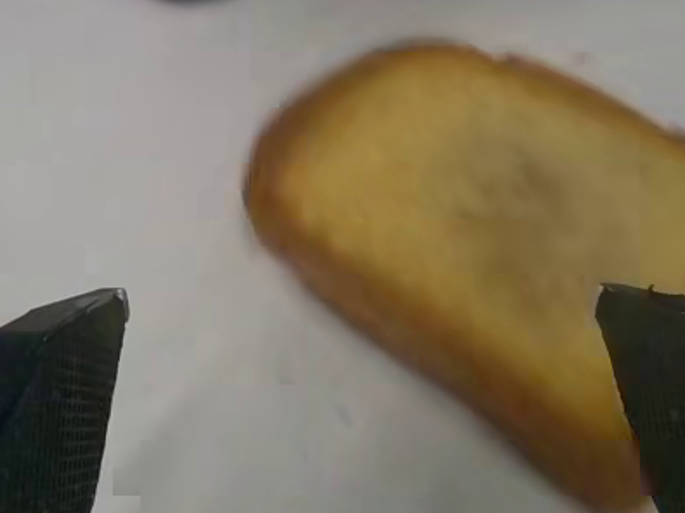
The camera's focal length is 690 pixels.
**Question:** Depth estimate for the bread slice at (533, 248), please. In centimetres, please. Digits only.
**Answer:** 18

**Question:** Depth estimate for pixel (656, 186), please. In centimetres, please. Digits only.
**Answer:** 19

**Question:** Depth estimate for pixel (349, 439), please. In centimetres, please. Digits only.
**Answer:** 17

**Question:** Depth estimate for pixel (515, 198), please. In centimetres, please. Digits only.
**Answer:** 19

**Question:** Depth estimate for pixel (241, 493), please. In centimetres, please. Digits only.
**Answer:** 16

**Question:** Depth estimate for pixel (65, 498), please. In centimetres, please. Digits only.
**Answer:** 8

